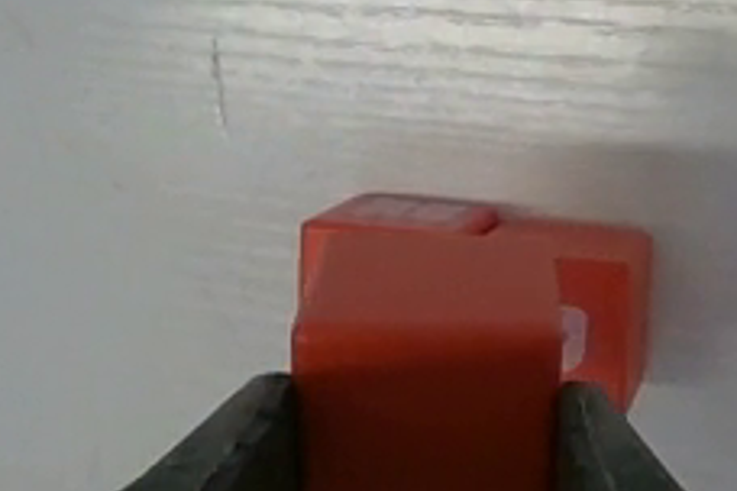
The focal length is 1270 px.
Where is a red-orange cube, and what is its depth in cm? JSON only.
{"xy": [428, 340], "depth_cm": 13.9}
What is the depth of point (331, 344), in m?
0.14
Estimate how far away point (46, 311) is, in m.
0.28
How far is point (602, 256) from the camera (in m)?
0.22
